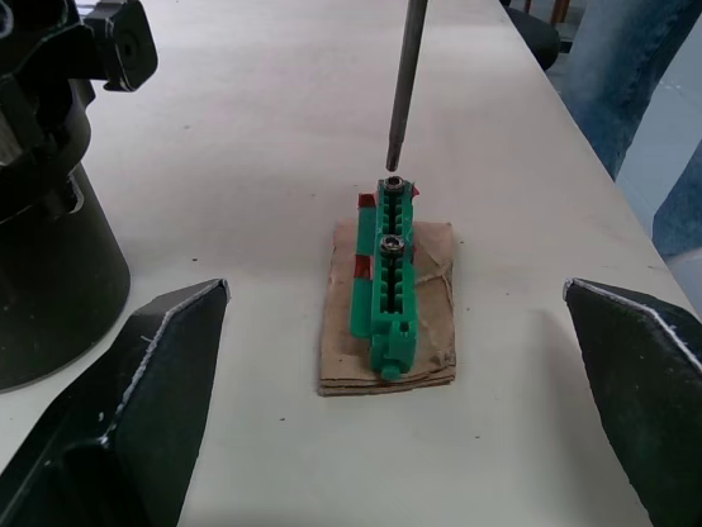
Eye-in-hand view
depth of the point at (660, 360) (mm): 69
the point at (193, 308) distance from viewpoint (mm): 88
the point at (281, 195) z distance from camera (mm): 139
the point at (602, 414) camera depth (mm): 88
